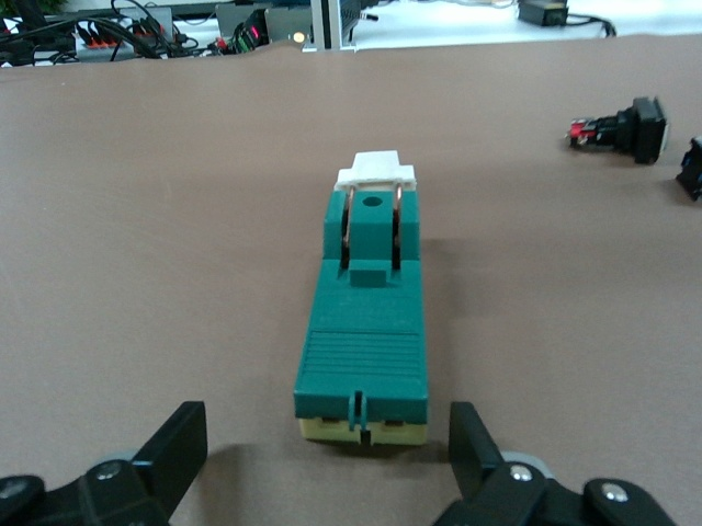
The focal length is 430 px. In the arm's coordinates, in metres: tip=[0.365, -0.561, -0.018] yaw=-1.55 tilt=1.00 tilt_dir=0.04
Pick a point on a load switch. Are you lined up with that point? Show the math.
Load switch: at (369, 318)
Where the gripper would land if lowered vertically: (327, 428)
Error right in the image ~ 0.017 m
Error up in the image ~ 0.022 m
Image right, in the arm's axes = (cos(yaw), sin(yaw)) = (cos(-1.55), sin(-1.55)) = (0.021, -1.000)
Image up, in the arm's axes = (-sin(yaw), cos(yaw)) = (1.000, 0.021)
Move = error right * image right + error up * image up = 0.017 * (0.021, -1.000) + 0.022 * (1.000, 0.021) = (0.022, -0.017) m
Target = tip + move = (0.365, -0.561) + (0.022, -0.017) = (0.387, -0.578) m
Distance to move = sqrt(0.022**2 + (-0.017)**2) = 0.028 m
Lined up (within 0.02 m)? 0.028 >= 0.02, so no
